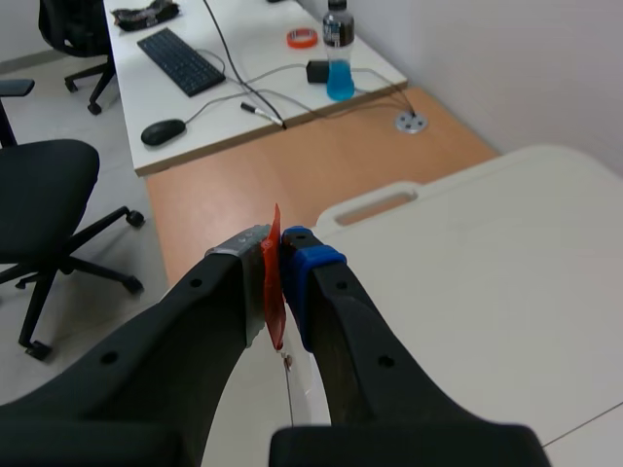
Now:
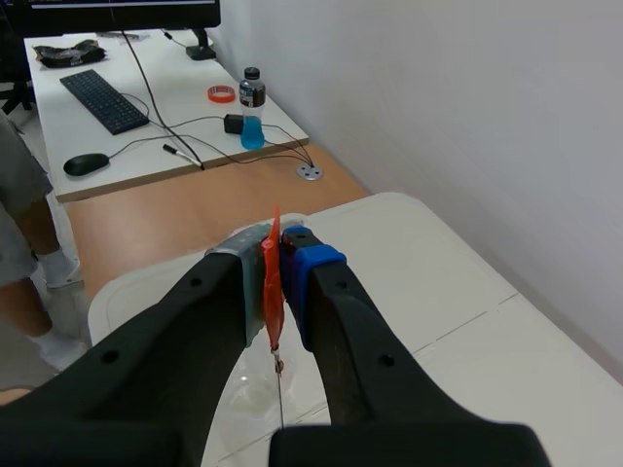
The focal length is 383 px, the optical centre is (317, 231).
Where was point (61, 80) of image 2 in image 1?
[138, 43]
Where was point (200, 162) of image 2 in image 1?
[281, 121]
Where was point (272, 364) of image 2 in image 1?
hidden
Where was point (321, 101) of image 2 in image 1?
[424, 31]
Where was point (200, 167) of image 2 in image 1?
[281, 126]
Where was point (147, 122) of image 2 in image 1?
[223, 79]
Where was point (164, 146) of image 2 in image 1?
[242, 105]
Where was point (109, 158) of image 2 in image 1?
[185, 123]
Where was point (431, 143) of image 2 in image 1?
[597, 69]
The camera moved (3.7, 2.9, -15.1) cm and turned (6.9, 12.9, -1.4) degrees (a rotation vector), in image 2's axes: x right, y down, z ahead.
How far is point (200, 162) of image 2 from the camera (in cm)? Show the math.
Match in image 1: (281, 121)
Lens distortion: small
Corrected for the turn = (281, 121) rotated by (-6.9, -12.9, 1.4) degrees = (195, 164)
Parallax in x = 195 − 200 = -5 px, too small to triangulate
Depth ≈ 103.3 cm
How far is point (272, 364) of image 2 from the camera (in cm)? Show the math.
Match in image 1: hidden, so can't triangulate
Depth ≈ 45.2 cm
